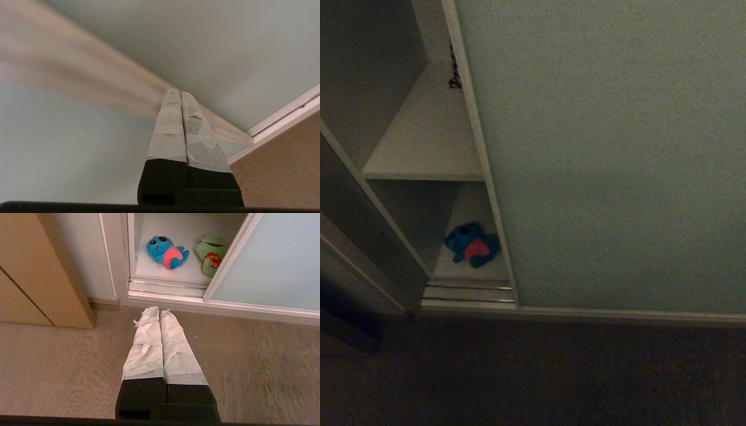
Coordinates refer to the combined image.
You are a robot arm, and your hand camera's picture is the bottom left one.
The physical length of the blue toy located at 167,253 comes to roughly 16.8 centimeters.
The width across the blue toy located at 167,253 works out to 10.4 centimeters.
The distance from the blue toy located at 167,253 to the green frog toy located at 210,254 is 18.1 centimeters.
